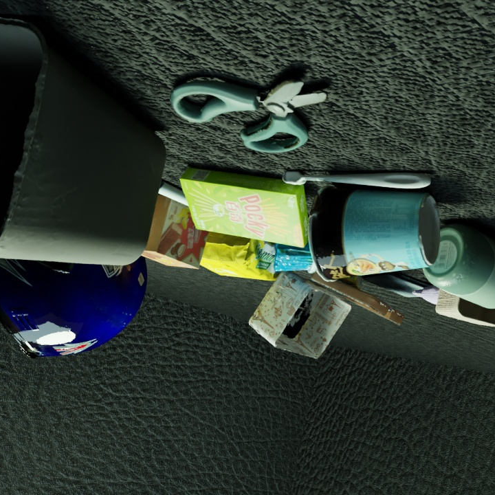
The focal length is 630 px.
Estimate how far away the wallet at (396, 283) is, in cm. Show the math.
Opposite edges: (362, 277), (431, 285)
True span across the view: about 13.2 cm
Span in pixels = sqrt((431 - 362)^2 + (285 - 277)^2) = 69 px
Distance = focal length * true span / span in pixels = 630 * 13.2 / 69 = 120.5 cm
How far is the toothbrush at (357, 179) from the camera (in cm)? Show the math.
Opposite edges: (282, 178), (431, 181)
True span across the view: about 15.7 cm
Span in pixels = sqrt((431 - 282)^2 + (181 - 178)^2) = 149 px
Distance = focal length * true span / span in pixels = 630 * 15.7 / 149 = 66.4 cm
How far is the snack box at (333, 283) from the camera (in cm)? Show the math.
Opposite edges: (311, 279), (361, 285)
True span across the view: about 9.8 cm
Span in pixels = sqrt((361 - 311)^2 + (285 - 279)^2) = 50 px
Distance = focal length * true span / span in pixels = 630 * 9.8 / 50 = 123.5 cm
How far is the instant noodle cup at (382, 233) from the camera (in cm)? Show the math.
Opposite edges: (308, 233), (439, 233)
True span across the view: about 14.3 cm
Span in pixels = 439 - 308 = 131 px
Distance = focal length * true span / span in pixels = 630 * 14.3 / 131 = 68.8 cm
